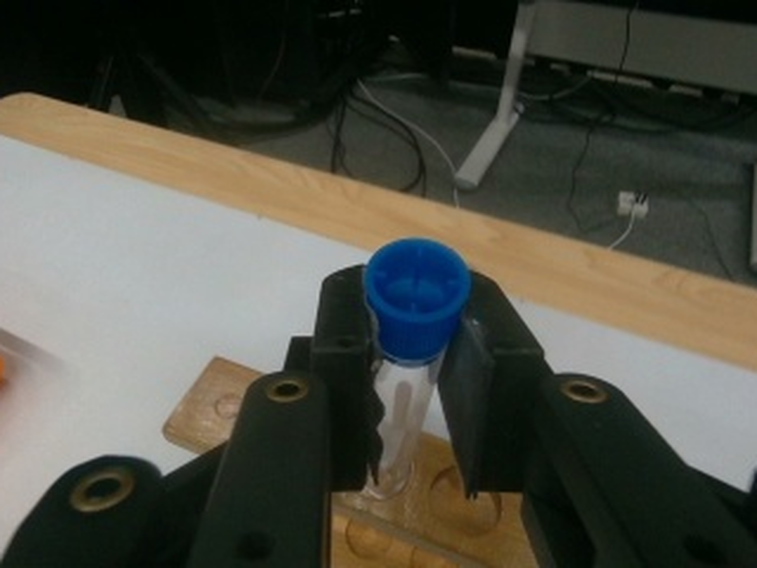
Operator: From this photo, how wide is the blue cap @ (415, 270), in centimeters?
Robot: Roughly 1.6 centimeters.
